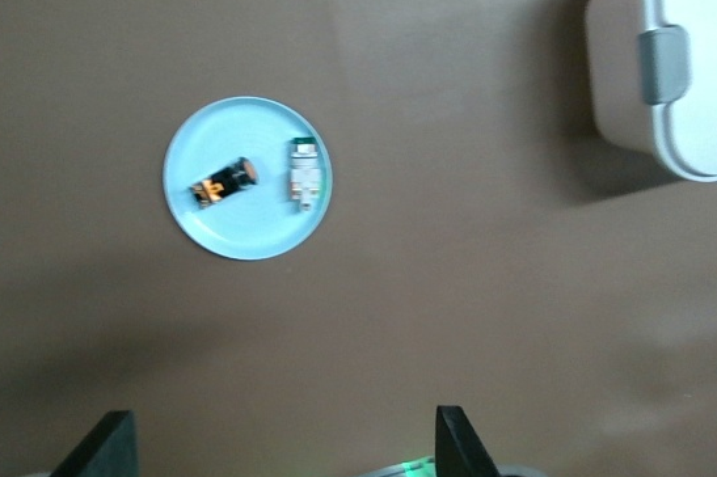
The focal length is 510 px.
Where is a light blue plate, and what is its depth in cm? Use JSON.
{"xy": [241, 243], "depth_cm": 59.8}
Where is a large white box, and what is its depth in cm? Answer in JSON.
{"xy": [684, 51], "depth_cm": 44.5}
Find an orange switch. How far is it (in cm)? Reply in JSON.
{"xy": [224, 184], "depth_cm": 55.5}
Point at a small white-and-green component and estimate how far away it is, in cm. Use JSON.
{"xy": [306, 172], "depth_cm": 55.9}
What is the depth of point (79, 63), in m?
0.543
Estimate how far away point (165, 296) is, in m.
0.609
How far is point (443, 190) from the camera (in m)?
0.611
